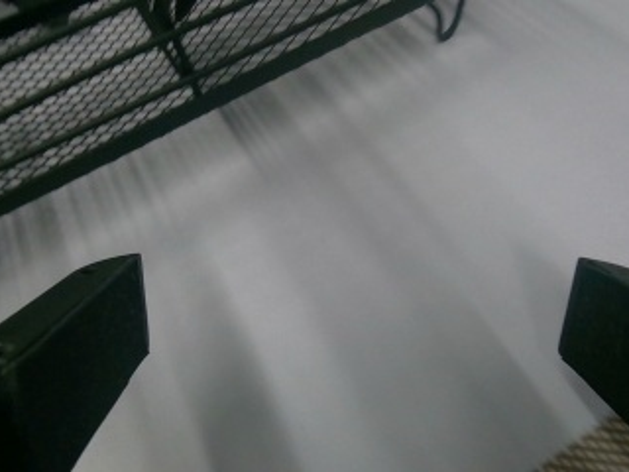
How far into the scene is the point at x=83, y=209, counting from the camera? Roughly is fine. 0.15 m from the camera.
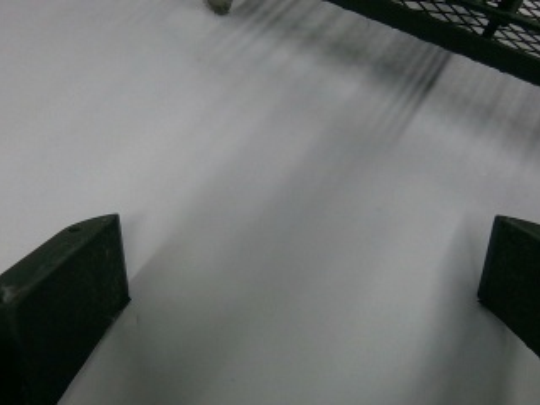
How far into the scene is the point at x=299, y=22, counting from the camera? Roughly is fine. 0.18 m from the camera.
